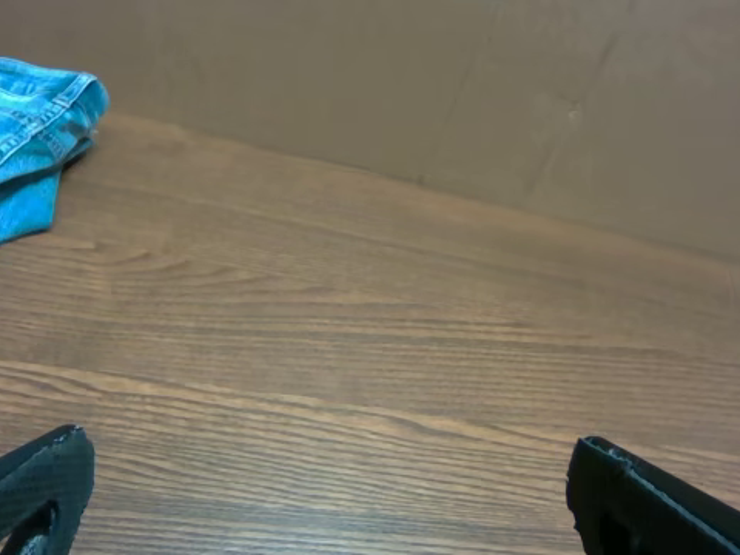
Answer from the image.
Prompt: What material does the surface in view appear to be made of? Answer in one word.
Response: Wood

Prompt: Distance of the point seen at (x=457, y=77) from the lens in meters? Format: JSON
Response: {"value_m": 0.575}

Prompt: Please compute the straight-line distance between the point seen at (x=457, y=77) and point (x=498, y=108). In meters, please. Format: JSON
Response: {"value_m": 0.066}

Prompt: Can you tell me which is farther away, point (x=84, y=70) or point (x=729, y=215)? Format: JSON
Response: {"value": "point (x=729, y=215)"}

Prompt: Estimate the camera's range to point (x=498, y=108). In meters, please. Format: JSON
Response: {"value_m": 0.604}

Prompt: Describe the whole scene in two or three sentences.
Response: A mostly empty brown surface with a visible grain stretches across the view, with a plain brownish-grey panel behind it. A piece of blue denim with stitched seams is partly in view at the upper left. Two dark gripper fingers show at the bottom left and bottom right corners.

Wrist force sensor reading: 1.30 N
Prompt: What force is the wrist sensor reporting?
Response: 1.30 N

